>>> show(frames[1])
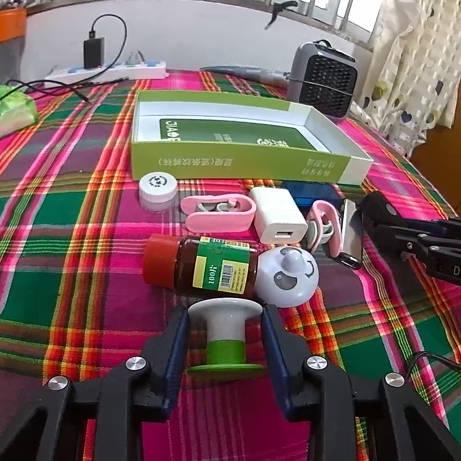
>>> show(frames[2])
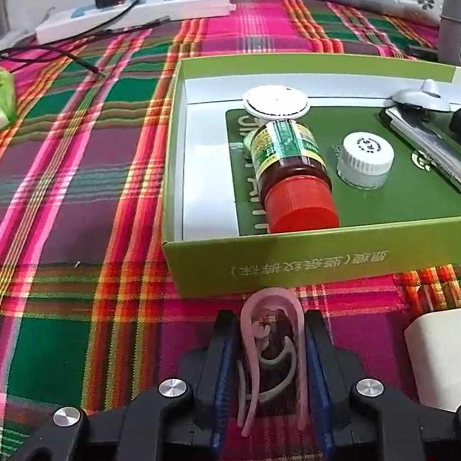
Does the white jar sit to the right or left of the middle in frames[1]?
left
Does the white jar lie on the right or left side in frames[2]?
right
